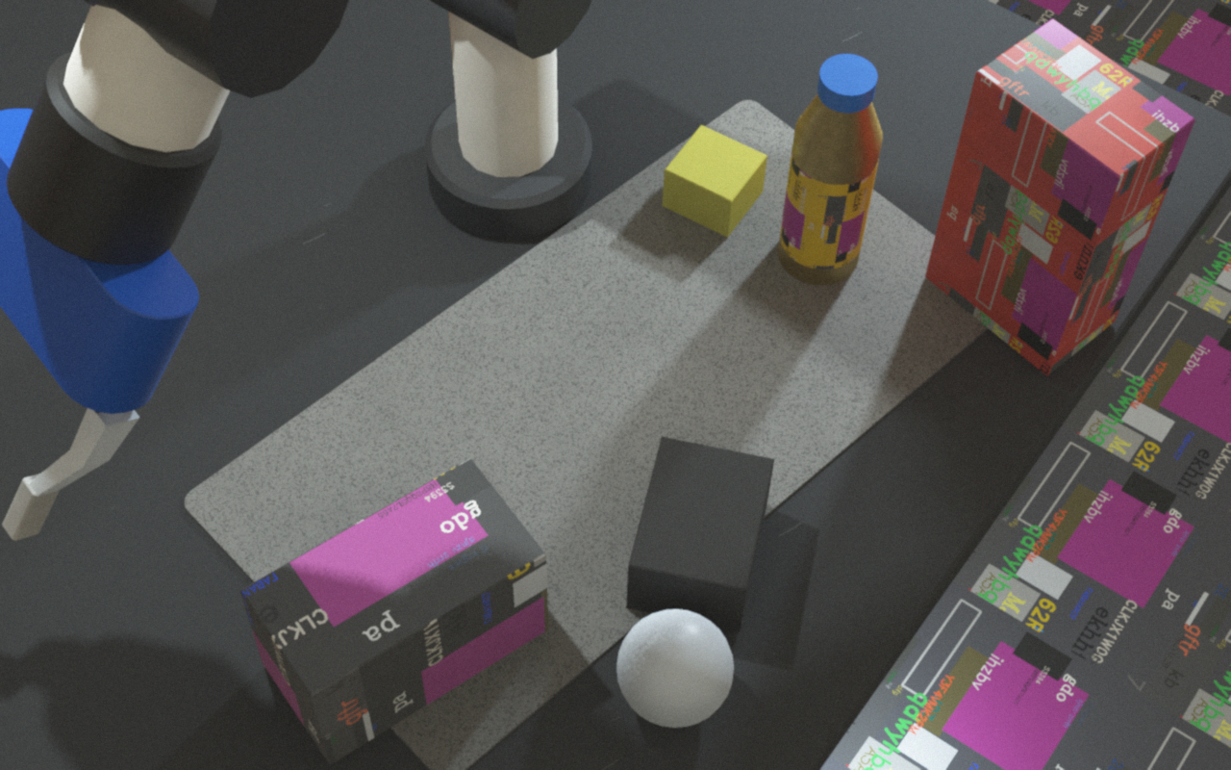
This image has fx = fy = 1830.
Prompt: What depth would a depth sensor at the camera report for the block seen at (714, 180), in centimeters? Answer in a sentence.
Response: Along the camera's viewing axis, the block seen at (714, 180) is 105.9cm out.

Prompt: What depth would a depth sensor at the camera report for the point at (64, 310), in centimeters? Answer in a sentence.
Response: The point at (64, 310) is at a depth of 72.1cm.

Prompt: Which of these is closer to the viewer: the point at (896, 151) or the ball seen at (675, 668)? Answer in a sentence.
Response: From the camera's viewpoint, the closer of the point at (896, 151) and the ball seen at (675, 668) is the ball seen at (675, 668).

